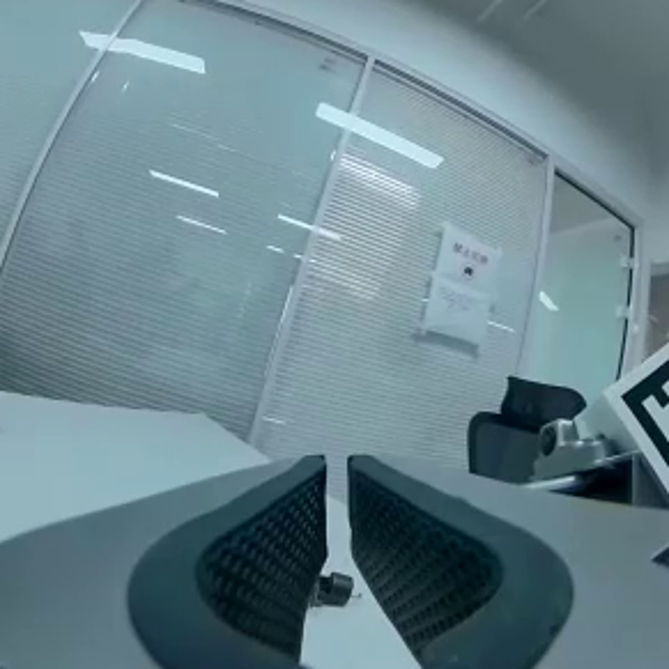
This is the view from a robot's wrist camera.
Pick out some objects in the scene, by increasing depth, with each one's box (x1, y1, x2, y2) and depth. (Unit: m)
- small black object: [315, 572, 354, 607], 0.364 m
- black office chair: [467, 377, 586, 483], 1.044 m
- white paper sign: [421, 276, 492, 347], 1.407 m
- white paper sign: [435, 223, 501, 299], 1.438 m

